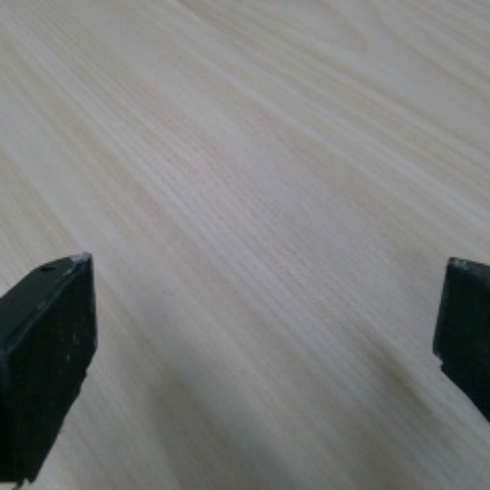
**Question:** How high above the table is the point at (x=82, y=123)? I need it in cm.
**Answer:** 0.0

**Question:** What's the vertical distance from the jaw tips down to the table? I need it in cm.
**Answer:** 2.0

